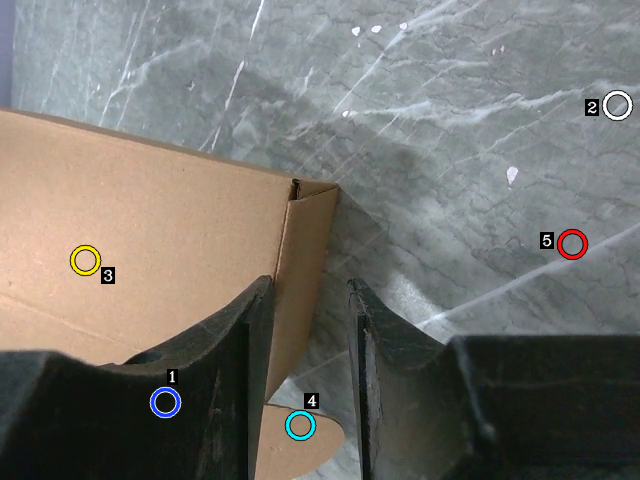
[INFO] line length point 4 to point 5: 6 in
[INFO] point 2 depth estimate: 5 in
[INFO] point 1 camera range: 2 in
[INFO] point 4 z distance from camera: 8 in
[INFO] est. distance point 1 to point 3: 6 in
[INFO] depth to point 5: 5 in
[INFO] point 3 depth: 7 in
